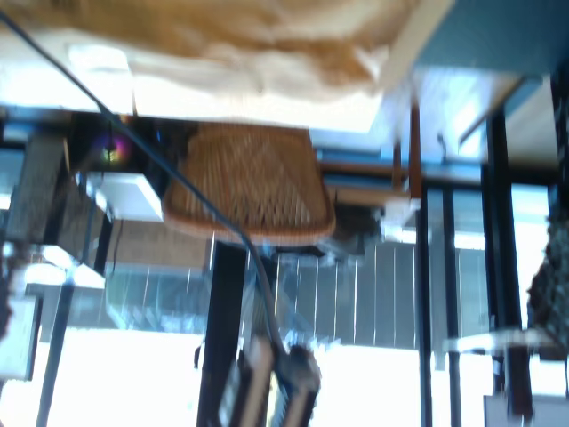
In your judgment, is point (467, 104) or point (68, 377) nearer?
point (467, 104)

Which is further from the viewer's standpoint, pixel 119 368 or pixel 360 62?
pixel 119 368

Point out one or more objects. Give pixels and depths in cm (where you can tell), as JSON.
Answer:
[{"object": "woven chair seat", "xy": [250, 190], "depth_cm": 149.5}, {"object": "thin dark cord", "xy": [161, 160]}]

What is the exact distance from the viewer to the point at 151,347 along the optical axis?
2919mm

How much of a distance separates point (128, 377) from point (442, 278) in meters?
1.699

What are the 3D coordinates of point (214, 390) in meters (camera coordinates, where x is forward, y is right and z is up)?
(2.296, -0.286, -0.729)

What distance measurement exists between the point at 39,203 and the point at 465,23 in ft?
7.682

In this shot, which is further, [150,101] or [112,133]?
[112,133]

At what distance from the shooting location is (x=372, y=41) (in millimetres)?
449

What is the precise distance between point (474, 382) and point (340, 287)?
3.121 ft

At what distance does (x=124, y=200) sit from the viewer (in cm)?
189.5

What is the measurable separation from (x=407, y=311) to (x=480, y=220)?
30.73 inches

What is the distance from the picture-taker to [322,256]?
7.040 feet

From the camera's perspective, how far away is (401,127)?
2233 millimetres

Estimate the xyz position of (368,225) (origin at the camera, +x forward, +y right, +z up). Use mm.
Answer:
(2023, 323, -31)

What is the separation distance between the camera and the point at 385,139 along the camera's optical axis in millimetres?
2354

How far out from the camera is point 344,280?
3.310m

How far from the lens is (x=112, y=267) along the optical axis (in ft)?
7.751
